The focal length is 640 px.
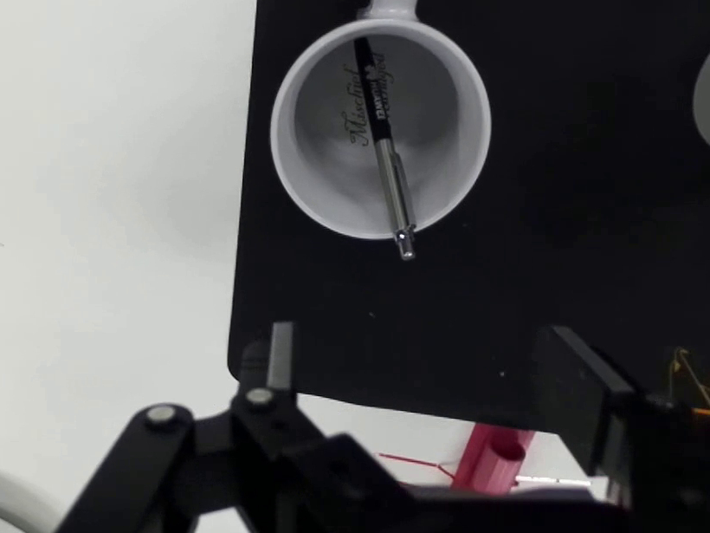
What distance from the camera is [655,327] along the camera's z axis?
1.396 ft

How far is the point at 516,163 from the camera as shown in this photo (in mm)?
374

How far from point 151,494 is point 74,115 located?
0.322m

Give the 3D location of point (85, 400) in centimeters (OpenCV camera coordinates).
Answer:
(-20.2, 10.1, 45.8)

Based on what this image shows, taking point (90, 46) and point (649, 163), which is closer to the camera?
point (90, 46)

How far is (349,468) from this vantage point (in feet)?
0.310

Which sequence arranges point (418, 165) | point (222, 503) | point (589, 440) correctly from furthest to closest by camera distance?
point (418, 165) > point (589, 440) > point (222, 503)

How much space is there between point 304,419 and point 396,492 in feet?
0.097

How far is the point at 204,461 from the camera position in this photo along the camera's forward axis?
0.355 ft

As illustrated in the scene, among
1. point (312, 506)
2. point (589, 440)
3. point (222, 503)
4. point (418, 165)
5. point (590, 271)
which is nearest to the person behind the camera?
point (312, 506)

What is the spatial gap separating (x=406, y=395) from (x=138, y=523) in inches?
14.91

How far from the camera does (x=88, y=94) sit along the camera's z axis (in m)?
0.353

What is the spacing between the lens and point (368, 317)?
0.423 metres

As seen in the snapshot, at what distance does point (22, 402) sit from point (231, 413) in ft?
1.375

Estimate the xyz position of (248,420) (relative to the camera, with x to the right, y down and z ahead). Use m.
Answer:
(-0.019, 0.028, 0.113)

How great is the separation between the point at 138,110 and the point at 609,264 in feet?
0.980

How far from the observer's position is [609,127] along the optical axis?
14.32 inches

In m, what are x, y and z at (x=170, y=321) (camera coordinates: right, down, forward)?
(-0.127, 0.038, 0.426)

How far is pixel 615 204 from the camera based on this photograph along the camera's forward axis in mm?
386

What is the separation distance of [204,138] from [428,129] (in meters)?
0.130

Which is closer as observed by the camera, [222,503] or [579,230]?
[222,503]

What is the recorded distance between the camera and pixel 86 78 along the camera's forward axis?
0.348m

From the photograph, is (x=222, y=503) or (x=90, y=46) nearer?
(x=222, y=503)
